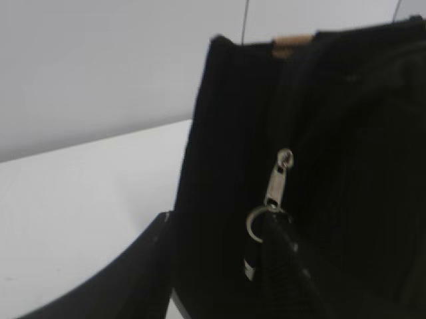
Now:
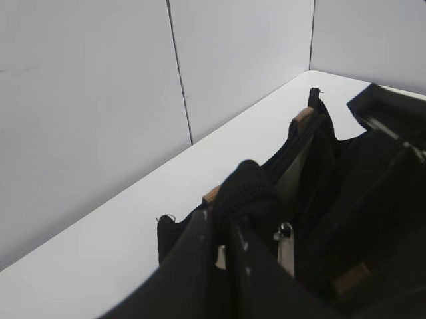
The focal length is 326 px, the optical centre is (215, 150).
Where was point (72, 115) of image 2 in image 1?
[126, 40]
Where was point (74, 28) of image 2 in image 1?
out of view
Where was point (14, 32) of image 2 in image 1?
out of view
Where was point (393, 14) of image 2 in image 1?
out of view
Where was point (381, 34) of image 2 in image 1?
out of view
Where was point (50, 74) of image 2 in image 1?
out of view
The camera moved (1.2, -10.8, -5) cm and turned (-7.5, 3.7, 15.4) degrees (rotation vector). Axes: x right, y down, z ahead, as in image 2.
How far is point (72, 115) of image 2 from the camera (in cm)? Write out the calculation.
Match in image 1: (126, 40)
Lens distortion: small
Corrected for the turn = (126, 40) rotated by (7.5, -3.7, -15.4) degrees = (64, 21)
Parallax in y = 21 - 115 = -94 px
Pixels from centre = 21 - 150 = -129 px
Depth = (focal length · move down - pixels from centre · move ahead) / parallax = (326 · (-10.8) - (-129) · (-5)) / (-94) = (-3520.8 - 645) / (-94) = -4165.8 / (-94) = 44.3 cm
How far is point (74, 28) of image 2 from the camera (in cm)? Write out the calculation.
Match in image 1: out of view, so can't triangulate
Depth ≈ 40.4 cm
